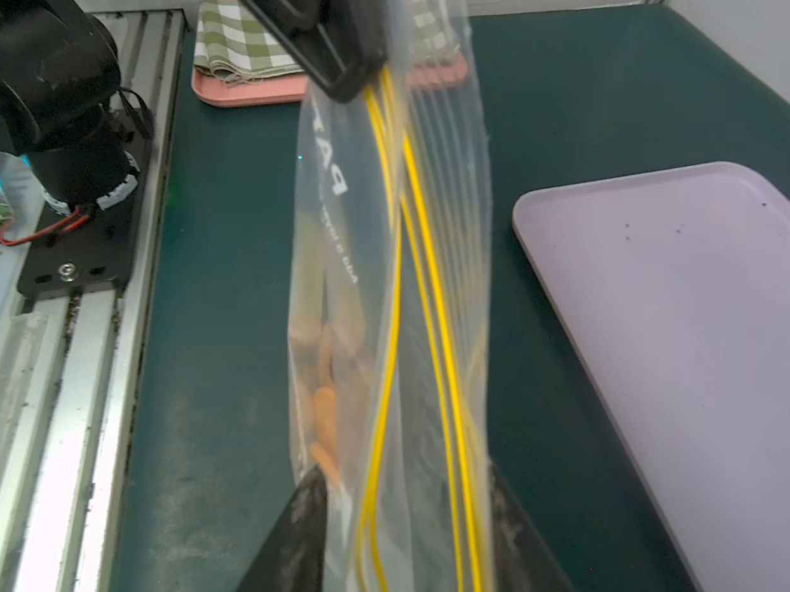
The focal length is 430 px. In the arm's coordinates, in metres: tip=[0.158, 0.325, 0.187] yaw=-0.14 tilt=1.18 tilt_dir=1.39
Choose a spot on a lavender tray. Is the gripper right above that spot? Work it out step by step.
Lavender tray: pixel (759, 373)
Going straight down, the gripper lands at: (369, 584)
Gap right in the image ≈ 0.279 m
Gap up in the image ≈ 0.119 m
Image right, in the arm's axes = (cos(yaw), sin(yaw)) = (cos(-0.14), sin(-0.14)) = (0.990, -0.140)
Image up, in the arm's axes = (-sin(yaw), cos(yaw)) = (0.140, 0.990)
Move = gap right × image right + gap up × image up = 0.279 × (0.990, -0.140) + 0.119 × (0.140, 0.990) = (0.293, 0.079) m
Goal = tip + move = (0.158, 0.325) + (0.293, 0.079) = (0.451, 0.404) m
Distance to move = √(0.293² + 0.079²) = 0.303 m
Lined up (within 0.02 m)? 0.303 ≥ 0.02, so no
